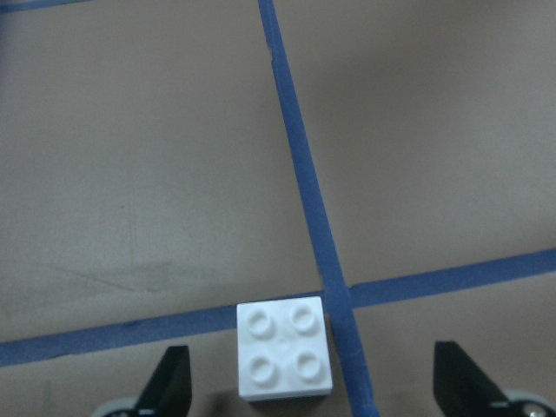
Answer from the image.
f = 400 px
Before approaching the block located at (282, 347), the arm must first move 0.011 metres left and 0.011 metres up.
